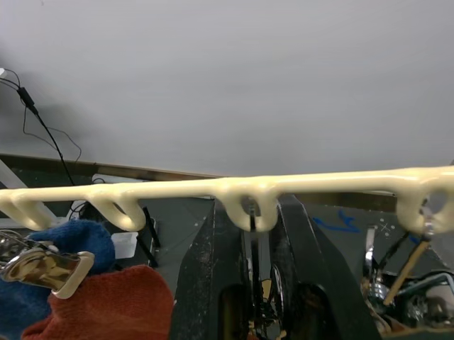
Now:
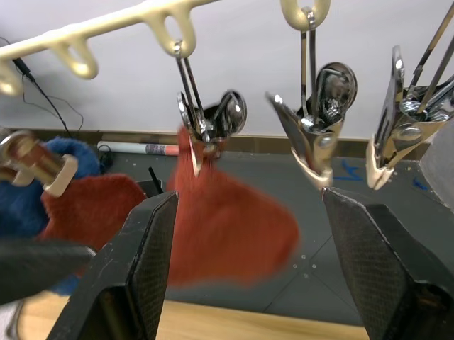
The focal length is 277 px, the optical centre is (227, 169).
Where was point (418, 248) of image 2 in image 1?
on the gripper
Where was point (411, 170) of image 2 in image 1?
hidden
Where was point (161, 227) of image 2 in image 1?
on the gripper
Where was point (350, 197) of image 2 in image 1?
on the gripper
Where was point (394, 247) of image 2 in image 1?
on the gripper
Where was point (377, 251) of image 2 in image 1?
on the gripper
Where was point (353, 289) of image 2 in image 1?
on the gripper
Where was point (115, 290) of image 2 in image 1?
on the gripper
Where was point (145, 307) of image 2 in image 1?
on the gripper
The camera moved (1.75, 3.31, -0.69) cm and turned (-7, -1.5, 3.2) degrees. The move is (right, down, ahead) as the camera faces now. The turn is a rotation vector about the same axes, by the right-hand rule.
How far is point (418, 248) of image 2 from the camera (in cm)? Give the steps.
Match in image 1: it moves with the camera, so can't triangulate
Depth ~ 6.5 cm
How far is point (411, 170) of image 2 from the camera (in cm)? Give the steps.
Match in image 1: hidden, so can't triangulate
Depth ~ 94.9 cm
